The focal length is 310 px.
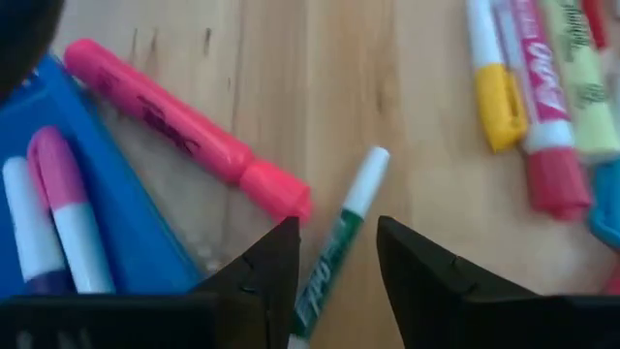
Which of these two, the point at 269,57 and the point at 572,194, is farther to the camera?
the point at 269,57

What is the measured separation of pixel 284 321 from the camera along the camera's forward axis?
7.8 centimetres

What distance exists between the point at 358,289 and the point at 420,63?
0.108 metres

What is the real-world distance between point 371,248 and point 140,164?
0.104 meters

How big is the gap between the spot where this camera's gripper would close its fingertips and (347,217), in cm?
1.3

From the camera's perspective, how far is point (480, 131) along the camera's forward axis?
140 millimetres

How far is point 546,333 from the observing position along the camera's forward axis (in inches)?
1.57

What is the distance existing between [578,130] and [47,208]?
0.691 feet

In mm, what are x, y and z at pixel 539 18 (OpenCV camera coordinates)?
(101, -70, 138)

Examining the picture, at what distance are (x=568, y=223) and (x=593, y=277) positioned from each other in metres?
0.022

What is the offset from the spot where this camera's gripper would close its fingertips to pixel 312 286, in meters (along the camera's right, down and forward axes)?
(-0.010, 0.021, 0.005)

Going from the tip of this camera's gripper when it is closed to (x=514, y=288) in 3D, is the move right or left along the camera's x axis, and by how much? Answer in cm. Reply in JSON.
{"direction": "right", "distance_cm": 3.0}

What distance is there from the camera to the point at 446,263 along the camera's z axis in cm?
7.1

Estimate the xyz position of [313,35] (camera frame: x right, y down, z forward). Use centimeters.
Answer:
(0.1, -7.0, 15.5)

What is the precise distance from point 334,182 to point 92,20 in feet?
0.484

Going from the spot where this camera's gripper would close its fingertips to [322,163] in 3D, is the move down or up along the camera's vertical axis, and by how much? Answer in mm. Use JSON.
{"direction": "up", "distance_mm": 25}

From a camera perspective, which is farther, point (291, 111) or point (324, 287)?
point (291, 111)

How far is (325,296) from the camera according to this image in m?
0.114

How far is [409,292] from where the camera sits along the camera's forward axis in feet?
0.263

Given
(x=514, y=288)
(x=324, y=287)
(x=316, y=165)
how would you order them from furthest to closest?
1. (x=316, y=165)
2. (x=324, y=287)
3. (x=514, y=288)

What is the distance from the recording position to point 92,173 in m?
0.132

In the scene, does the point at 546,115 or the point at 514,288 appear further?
the point at 546,115

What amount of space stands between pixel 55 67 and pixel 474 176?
0.618ft

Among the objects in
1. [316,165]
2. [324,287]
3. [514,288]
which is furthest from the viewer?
[316,165]

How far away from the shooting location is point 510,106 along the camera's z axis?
132 millimetres

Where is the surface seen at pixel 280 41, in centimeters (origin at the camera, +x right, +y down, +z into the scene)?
(-1.6, -6.7, 15.4)

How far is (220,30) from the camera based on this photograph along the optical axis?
0.511 feet
